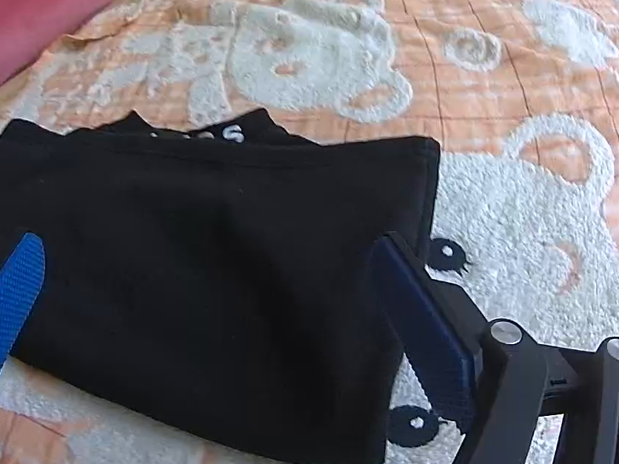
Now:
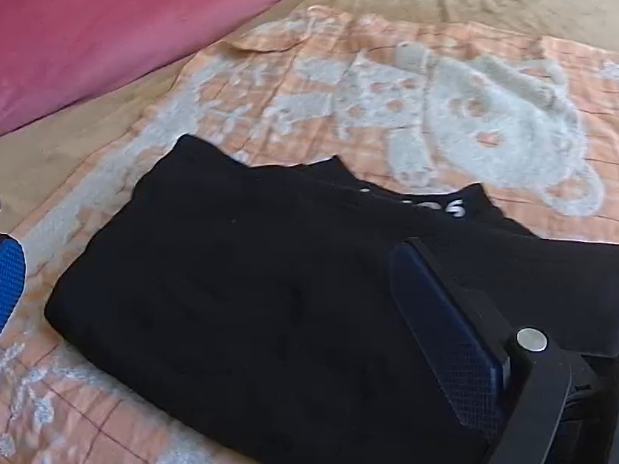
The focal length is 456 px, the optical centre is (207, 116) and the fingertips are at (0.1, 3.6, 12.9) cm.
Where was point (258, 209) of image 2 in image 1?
[65, 169]
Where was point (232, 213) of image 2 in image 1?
[41, 175]
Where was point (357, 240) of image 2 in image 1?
[140, 176]
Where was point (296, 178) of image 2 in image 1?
[98, 137]
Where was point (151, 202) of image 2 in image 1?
out of view
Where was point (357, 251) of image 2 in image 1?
[137, 186]
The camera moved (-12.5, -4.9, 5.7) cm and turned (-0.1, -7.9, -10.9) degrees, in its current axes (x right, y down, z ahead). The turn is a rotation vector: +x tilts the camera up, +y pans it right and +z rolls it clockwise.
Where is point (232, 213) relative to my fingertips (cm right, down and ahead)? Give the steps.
Match in image 1: (41, 175)
Lens distortion: too large to triangulate
Depth ≈ 35.9 cm
Right of the camera ≈ 2.1 cm
Down from the camera ≈ 7.8 cm
Offset = (right, down, depth) - fingertips = (2.1, 7.8, 35.9) - (0.1, 3.6, 12.9) = (2.0, 4.2, 23.0) cm
Would closing now pinch that exact spot? no
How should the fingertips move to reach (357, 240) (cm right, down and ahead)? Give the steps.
Match in image 1: (140, 176)
Lens distortion: too large to triangulate
Depth ≈ 31.7 cm
Right of the camera ≈ 11.2 cm
Down from the camera ≈ 9.2 cm
Offset = (right, down, depth) - fingertips = (11.2, 9.2, 31.7) - (0.1, 3.6, 12.9) = (11.1, 5.6, 18.8) cm
Would closing now pinch that exact spot? no
